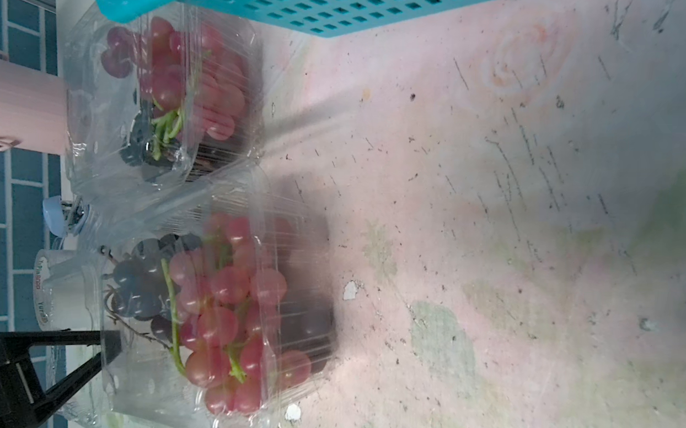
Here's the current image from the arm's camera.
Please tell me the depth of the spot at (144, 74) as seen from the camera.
Close to 0.274 meters.
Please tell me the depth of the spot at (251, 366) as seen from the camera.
Close to 0.181 meters.
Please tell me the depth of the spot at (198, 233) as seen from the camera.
Close to 0.214 meters.
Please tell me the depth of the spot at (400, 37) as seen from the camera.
Close to 0.209 meters.
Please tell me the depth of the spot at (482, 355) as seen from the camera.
Close to 0.161 meters.
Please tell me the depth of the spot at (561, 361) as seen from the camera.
Close to 0.138 meters.
